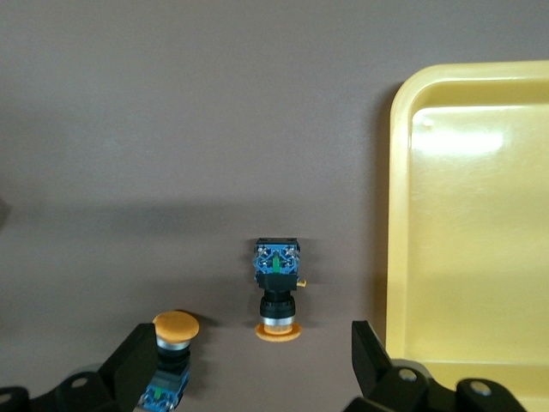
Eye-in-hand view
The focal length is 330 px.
The camera's distance to the yellow button at (x=279, y=287) comes out to 25.9cm.
In the depth comparison of point (x=63, y=285) and point (x=275, y=315), the closer one is point (x=275, y=315).
In camera coordinates, point (x=267, y=203) has a depth of 28.5cm.
The yellow button at (x=279, y=287) lies at a distance from point (x=363, y=87) of about 17.6cm.
Point (x=508, y=85) is at a depth of 24.7cm.
In this image, the depth of point (x=431, y=342) is roughly 28.6cm.
The range from the camera to point (x=363, y=87) is 27.1cm.
In this image, the depth of point (x=135, y=108) is roughly 28.5cm.
